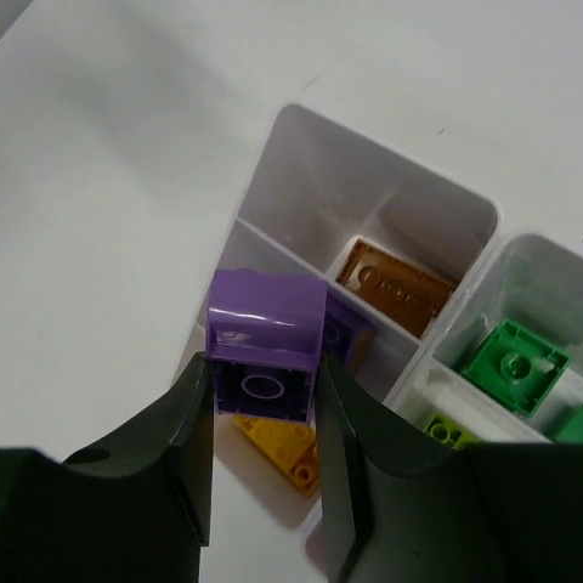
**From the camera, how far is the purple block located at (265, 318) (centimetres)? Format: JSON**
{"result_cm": 12.6}

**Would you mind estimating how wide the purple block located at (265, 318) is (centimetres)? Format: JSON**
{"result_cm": 3.1}

